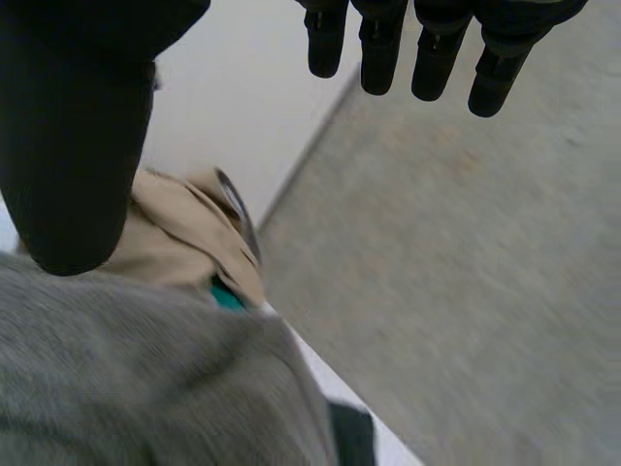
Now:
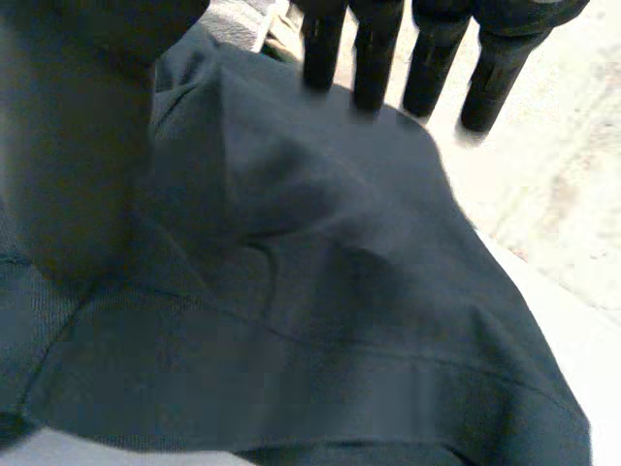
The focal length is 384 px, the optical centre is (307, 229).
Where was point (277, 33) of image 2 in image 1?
[231, 268]
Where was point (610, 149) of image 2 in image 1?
[573, 414]
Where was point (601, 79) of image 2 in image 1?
[553, 335]
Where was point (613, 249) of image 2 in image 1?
out of view
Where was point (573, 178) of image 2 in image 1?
[539, 438]
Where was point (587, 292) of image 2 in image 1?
out of view
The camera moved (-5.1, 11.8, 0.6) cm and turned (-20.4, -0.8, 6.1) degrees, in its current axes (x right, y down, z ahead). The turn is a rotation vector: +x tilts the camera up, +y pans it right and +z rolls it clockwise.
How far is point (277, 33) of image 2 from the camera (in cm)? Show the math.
Match in image 1: (231, 268)
Lens distortion: small
Corrected for the turn = (231, 268) rotated by (20.4, 0.8, -6.1) degrees = (232, 137)
Disparity in y = 137 - 33 = 104 px
Pixels from centre = 137 - 229 = -92 px
Depth = (focal length * move down - pixels from centre * move ahead) / disparity = (384 * 11.8 - (-92) * 0.6) / 104 = (4531.2 - (-55.2)) / 104 = 4586.4 / 104 = 44.1 cm
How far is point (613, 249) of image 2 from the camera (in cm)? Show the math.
Match in image 1: out of view, so can't triangulate
Depth by eye ≈ 49.2 cm
